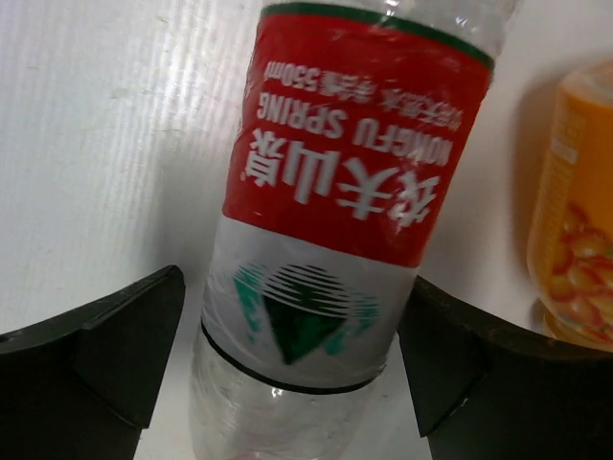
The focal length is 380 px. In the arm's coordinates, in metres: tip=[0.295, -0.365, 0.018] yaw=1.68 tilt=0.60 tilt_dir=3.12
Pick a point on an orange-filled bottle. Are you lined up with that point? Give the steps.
Orange-filled bottle: pixel (571, 234)
Spot straight below the gripper: (285, 275)
Error right in the image ≈ 0.087 m
Error up in the image ≈ 0.026 m
Image right, in the arm's axes = (cos(yaw), sin(yaw)) = (cos(1.68), sin(1.68)) = (-0.109, 0.994)
Image up, in the arm's axes = (-sin(yaw), cos(yaw)) = (-0.994, -0.109)
Move = error right × image right + error up × image up = 0.087 × (-0.109, 0.994) + 0.026 × (-0.994, -0.109) = (-0.035, 0.084) m
New position = tip + move = (0.295, -0.365) + (-0.035, 0.084) = (0.260, -0.281) m
Length of the move = √((-0.035)² + 0.084²) = 0.091 m
Lined up (within 0.02 m)? 0.091 ≥ 0.02, so no
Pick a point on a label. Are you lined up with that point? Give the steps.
Label: pixel (362, 103)
Spot straight below the gripper: (285, 275)
Error right in the image ≈ 0.014 m
Error up in the image ≈ 0.063 m
Image right, in the arm's axes = (cos(yaw), sin(yaw)) = (cos(1.68), sin(1.68)) = (-0.109, 0.994)
Image up, in the arm's axes = (-sin(yaw), cos(yaw)) = (-0.994, -0.109)
Move = error right × image right + error up × image up = 0.014 × (-0.109, 0.994) + 0.063 × (-0.994, -0.109) = (-0.064, 0.007) m
New position = tip + move = (0.295, -0.365) + (-0.064, 0.007) = (0.231, -0.358) m
Length of the move = √((-0.064)² + 0.007²) = 0.064 m
Lined up (within 0.02 m)? 0.064 ≥ 0.02, so no
